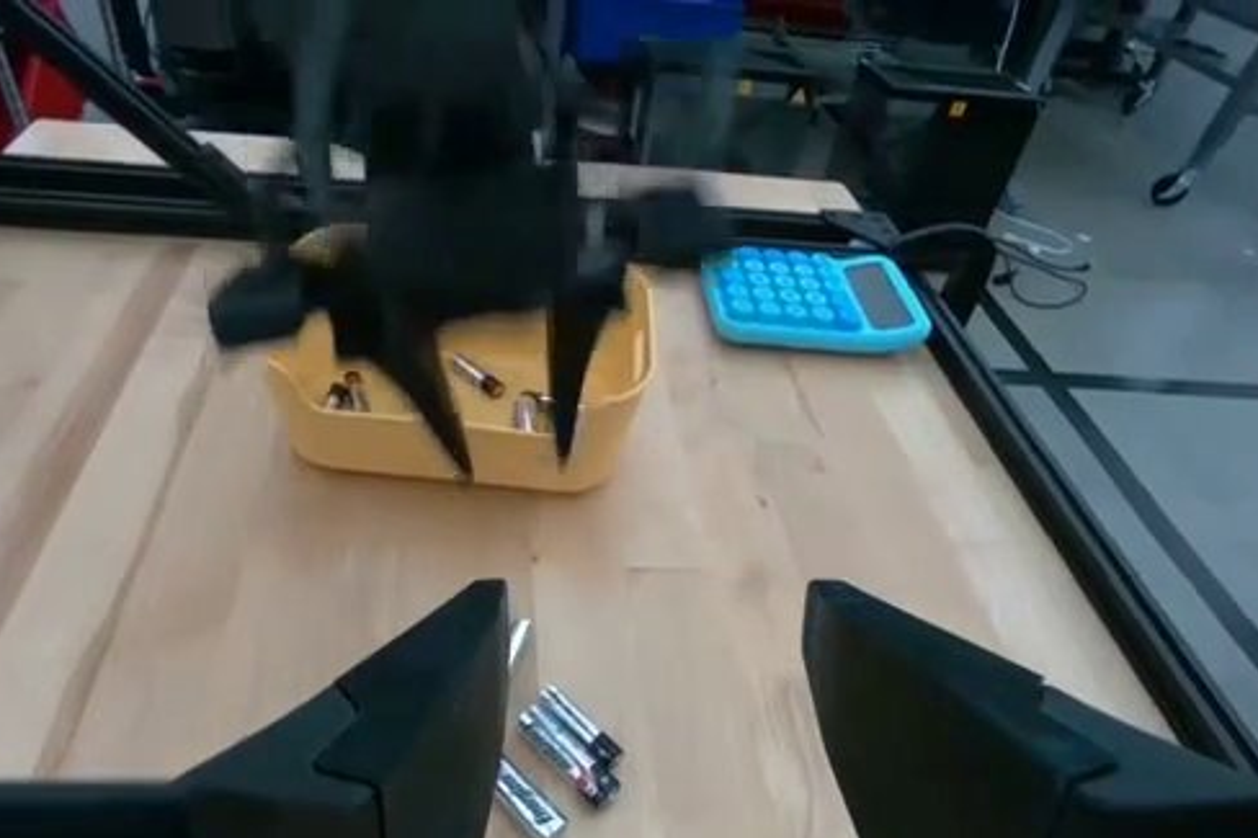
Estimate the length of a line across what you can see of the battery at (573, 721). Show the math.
Actual span ≈ 4.6 cm
Edges: (541, 690), (618, 763)
Span in the image = √((618 - 541)² + (763 - 690)²) = 106 px
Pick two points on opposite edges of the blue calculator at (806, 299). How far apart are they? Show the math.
Actual span ≈ 16.4 cm
Edges: (706, 293), (924, 308)
Span in the image = √((924 - 706)² + (308 - 293)²) = 219 px
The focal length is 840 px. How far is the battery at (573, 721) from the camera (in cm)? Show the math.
Depth = focal length · actual span / span in the image = 840 · 4.6 / 106 = 36.5 cm
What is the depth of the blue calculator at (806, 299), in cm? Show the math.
Depth = focal length · actual span / span in the image = 840 · 16.4 / 219 = 62.9 cm
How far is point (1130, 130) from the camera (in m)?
3.925
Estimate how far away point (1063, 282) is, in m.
2.731
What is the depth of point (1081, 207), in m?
3.216
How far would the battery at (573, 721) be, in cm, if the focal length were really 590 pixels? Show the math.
Depth = focal length · actual span / span in the image = 590 · 4.6 / 106 = 25.6 cm
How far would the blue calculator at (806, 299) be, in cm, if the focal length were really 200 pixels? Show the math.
Depth = focal length · actual span / span in the image = 200 · 16.4 / 219 = 15.0 cm
